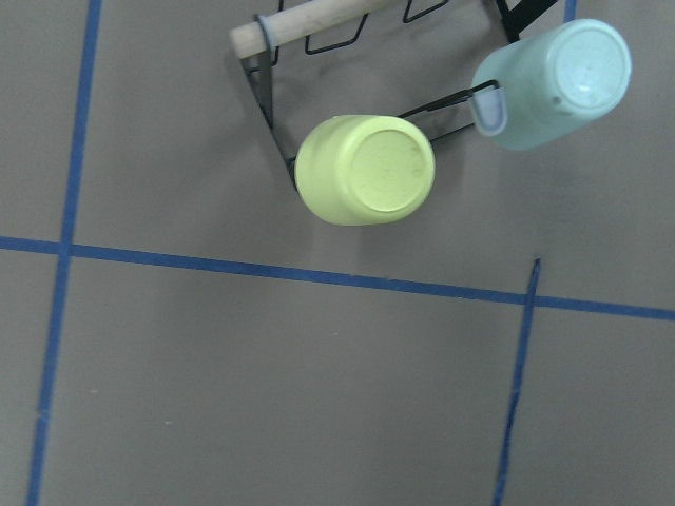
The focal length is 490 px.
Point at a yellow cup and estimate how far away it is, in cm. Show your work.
Position in the image: (364, 168)
Edge pixels: (364, 115), (364, 224)
Apparent span = 224 − 115 = 109 px
Physical span ≈ 5.9 cm
Depth = focal length × physical span / apparent span = 490 × 5.9 / 109 = 26.5 cm
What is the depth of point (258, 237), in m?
0.414
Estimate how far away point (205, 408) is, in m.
0.416
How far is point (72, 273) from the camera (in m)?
0.397
